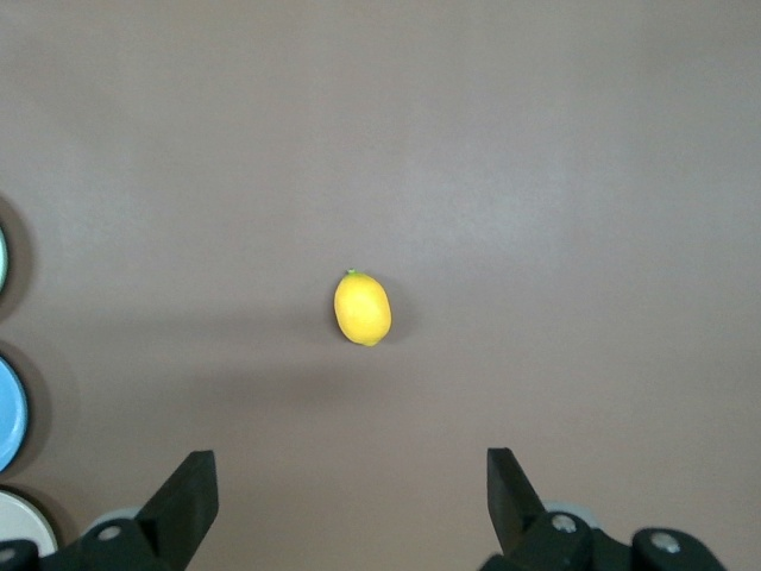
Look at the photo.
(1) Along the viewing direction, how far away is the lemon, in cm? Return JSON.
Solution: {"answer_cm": 52.4}
